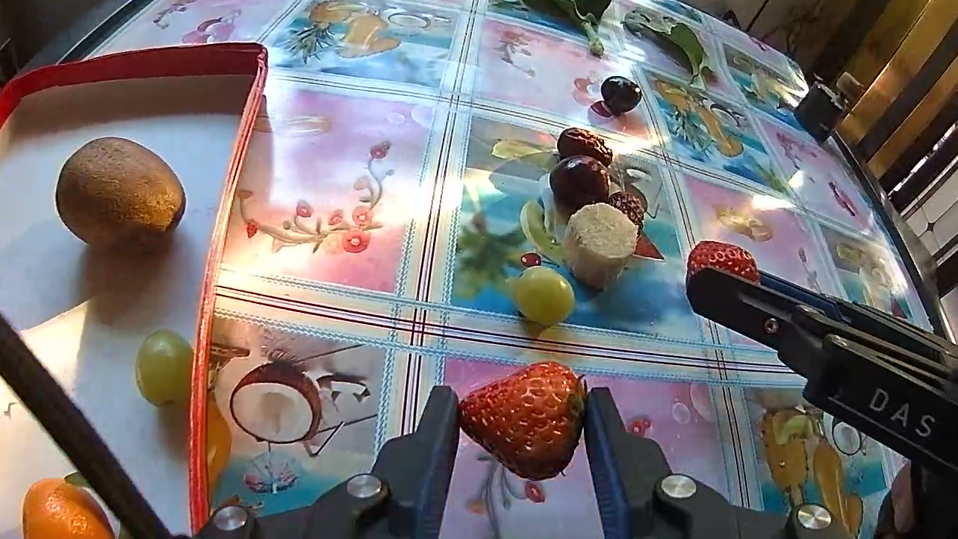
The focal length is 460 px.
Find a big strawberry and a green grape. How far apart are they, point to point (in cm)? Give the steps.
Big strawberry: pixel (528, 417), depth ≈ 10.7 cm
Green grape: pixel (163, 357), depth ≈ 10.9 cm
Difference across the image ≈ 11.3 cm
Depth difference = 10.9 - 10.7 = 0.2 cm
Distance = sqrt(difference across the image^2 + depth difference^2) = sqrt(11.3^2 + 0.2^2) = 11.3 cm
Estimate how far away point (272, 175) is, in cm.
18.6
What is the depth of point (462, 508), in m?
0.14
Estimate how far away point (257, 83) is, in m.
0.17
